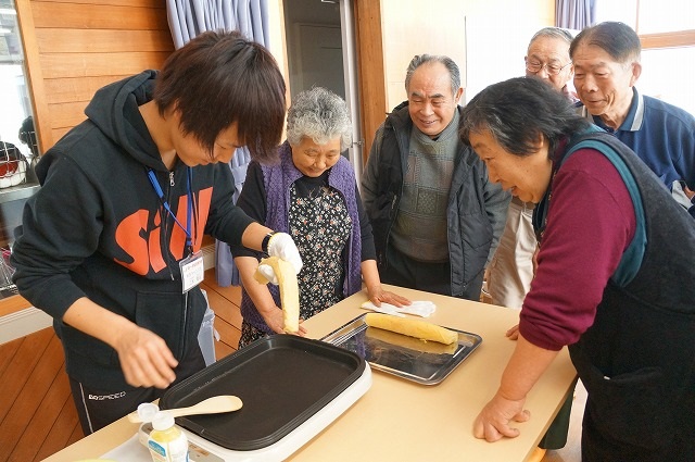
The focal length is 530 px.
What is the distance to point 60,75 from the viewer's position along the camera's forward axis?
1.89m

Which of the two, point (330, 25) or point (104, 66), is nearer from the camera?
point (104, 66)

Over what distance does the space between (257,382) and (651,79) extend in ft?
18.7

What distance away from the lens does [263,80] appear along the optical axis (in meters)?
0.96

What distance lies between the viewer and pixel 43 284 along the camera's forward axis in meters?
0.97

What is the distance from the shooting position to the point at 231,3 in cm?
228

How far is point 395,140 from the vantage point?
1.93m

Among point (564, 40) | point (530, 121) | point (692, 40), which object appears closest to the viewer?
point (530, 121)

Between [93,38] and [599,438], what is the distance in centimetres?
206

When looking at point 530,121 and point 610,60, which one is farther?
point 610,60

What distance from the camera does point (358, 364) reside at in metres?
1.11

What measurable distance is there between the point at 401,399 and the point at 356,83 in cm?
257

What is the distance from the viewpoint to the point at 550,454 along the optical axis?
7.00 feet

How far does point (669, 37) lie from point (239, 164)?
486cm

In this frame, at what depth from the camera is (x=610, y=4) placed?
17.9ft

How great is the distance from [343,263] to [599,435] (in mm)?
881

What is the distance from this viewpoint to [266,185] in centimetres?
162

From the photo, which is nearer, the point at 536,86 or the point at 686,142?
the point at 536,86

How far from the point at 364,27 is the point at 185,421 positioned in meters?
2.76

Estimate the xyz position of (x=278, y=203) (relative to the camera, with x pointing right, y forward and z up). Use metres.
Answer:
(-0.21, 1.62, 0.08)

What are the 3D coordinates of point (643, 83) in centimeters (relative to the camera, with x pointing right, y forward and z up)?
(304, 544, 152)

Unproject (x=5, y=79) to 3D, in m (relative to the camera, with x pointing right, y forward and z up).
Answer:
(-1.17, 1.82, 0.52)

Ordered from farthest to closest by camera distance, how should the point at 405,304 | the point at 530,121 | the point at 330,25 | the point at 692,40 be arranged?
1. the point at 692,40
2. the point at 330,25
3. the point at 405,304
4. the point at 530,121
